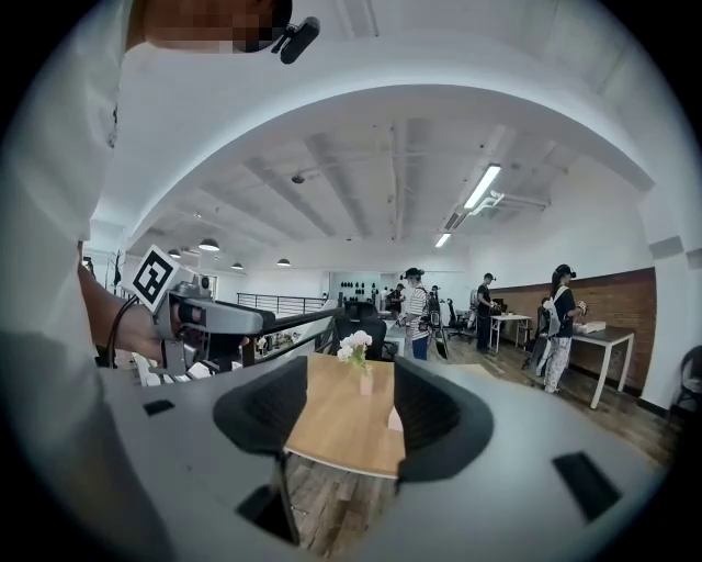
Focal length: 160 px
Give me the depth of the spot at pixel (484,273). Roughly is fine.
About 4.4 m.
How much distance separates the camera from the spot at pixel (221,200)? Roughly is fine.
About 3.5 m.
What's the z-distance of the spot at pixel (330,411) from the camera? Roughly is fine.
About 0.5 m.
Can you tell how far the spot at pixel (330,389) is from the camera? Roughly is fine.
About 0.7 m.
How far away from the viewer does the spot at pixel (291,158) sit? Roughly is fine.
About 2.7 m.
